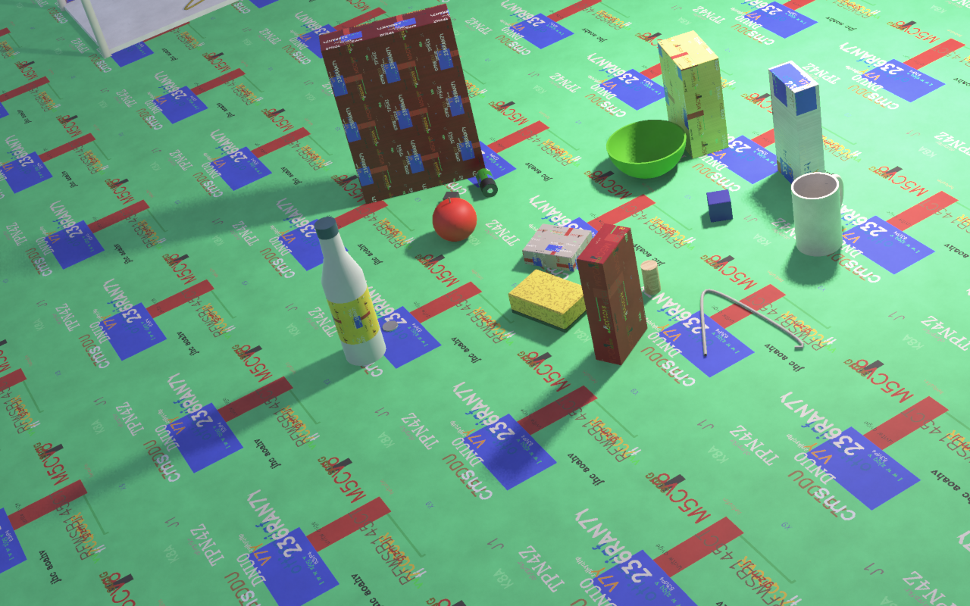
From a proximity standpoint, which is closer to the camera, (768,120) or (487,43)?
(768,120)

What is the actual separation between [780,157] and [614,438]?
611mm

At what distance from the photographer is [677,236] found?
226.4 cm

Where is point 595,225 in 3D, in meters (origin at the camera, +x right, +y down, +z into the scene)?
(0.170, -0.119, 2.329)

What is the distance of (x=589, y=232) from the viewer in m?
2.272

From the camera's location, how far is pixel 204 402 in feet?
7.130

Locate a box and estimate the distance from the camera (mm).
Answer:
(612, 293), 1994 mm

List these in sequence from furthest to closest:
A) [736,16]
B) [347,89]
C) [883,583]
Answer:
1. [736,16]
2. [347,89]
3. [883,583]

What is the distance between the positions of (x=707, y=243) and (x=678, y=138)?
0.250 meters

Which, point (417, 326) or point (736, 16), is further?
point (736, 16)

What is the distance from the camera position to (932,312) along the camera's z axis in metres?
2.020

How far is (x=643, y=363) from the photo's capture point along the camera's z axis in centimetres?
205.2

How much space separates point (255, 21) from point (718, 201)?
127.8 centimetres

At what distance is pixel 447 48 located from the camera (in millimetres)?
2358

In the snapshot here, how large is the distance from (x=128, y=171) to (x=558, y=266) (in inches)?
36.27

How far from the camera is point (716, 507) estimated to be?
1821mm

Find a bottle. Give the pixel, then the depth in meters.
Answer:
(348, 298), 2.096 meters

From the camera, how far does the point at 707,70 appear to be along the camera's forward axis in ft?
7.658

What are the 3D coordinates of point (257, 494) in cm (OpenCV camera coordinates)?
(-30.1, 25.3, 199.8)
